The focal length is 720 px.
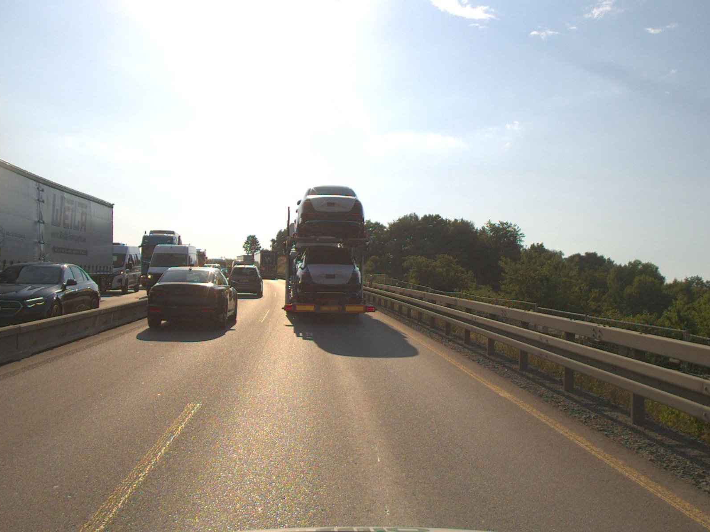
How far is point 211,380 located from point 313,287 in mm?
9740

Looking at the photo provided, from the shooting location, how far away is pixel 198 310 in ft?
51.7

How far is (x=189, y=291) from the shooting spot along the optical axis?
15864 mm

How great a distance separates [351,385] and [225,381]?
1.70m

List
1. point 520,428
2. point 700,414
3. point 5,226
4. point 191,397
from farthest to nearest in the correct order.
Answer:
point 5,226, point 191,397, point 520,428, point 700,414

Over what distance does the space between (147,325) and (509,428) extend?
11358 mm

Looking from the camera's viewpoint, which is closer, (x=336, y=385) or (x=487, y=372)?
(x=336, y=385)

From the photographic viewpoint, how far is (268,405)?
792 cm

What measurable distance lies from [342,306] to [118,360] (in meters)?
10.2

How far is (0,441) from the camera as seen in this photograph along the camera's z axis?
6.09 meters

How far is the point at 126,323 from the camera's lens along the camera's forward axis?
18.2 m

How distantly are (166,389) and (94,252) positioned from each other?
20.2m

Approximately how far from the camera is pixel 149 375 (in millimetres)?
9871

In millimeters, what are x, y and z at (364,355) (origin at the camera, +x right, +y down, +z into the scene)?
(159, 1504, 12638)

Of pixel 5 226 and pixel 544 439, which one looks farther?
pixel 5 226

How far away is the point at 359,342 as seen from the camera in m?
15.0

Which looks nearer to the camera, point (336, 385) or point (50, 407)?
point (50, 407)

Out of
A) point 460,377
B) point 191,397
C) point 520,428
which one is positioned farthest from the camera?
point 460,377

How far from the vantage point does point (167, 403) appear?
7.97m

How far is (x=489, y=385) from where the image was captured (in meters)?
9.60

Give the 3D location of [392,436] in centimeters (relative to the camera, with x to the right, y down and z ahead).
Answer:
(34, 146, 647)

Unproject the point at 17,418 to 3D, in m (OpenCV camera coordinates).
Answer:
(-3.32, 1.43, 6.98)

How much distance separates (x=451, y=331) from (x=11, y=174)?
12465mm
